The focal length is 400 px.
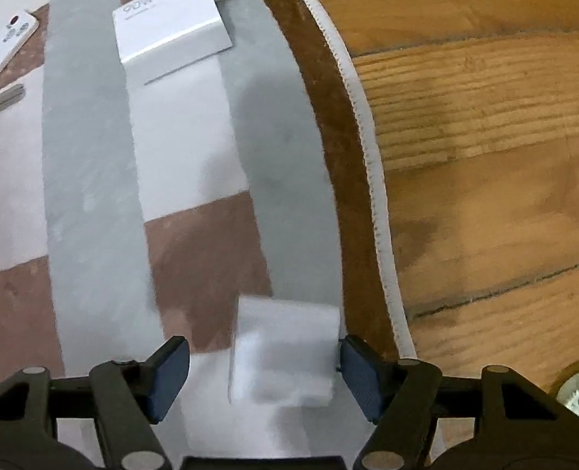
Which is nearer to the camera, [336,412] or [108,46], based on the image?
[336,412]

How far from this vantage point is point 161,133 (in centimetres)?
20.8

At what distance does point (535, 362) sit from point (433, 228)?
8.5 centimetres

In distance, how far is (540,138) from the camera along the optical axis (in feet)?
0.614

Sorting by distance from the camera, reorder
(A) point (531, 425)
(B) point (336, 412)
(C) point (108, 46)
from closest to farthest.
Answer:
(A) point (531, 425), (B) point (336, 412), (C) point (108, 46)

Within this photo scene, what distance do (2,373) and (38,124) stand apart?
0.161 meters

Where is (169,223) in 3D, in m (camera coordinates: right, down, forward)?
(-0.061, -0.006, 0.200)

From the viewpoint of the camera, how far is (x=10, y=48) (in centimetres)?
22.8

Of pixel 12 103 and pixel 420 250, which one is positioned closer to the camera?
pixel 420 250

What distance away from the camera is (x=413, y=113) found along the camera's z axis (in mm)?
197

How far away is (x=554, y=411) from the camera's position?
6.5 centimetres

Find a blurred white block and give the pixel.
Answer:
(286, 349)

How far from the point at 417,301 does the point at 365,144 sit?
0.078 metres

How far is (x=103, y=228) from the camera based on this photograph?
0.667 ft

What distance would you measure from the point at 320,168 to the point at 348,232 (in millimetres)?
34

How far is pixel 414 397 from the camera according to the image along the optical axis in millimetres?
78

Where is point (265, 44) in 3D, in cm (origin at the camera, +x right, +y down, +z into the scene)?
(-1.2, -10.6, 21.0)

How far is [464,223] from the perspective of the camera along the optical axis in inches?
7.28
